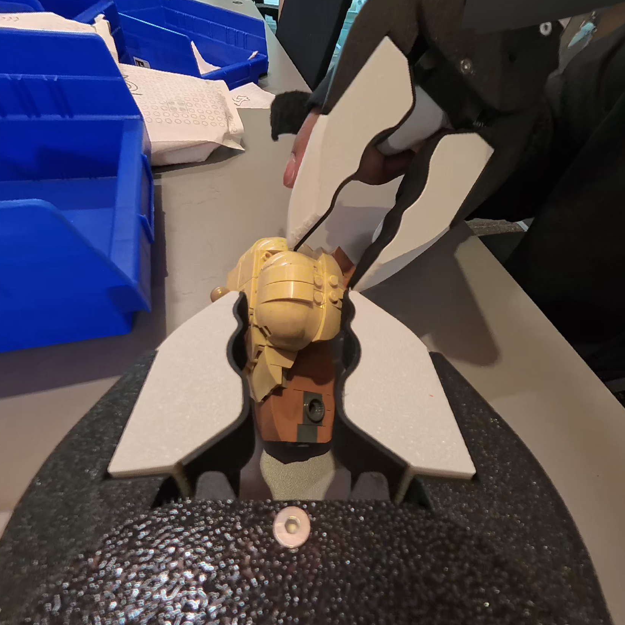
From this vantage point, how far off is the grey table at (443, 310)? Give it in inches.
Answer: 9.5 inches.
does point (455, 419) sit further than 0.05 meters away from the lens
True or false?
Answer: True.
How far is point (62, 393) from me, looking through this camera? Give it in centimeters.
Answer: 16.1 centimeters.
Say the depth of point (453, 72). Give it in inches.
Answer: 5.4 inches.
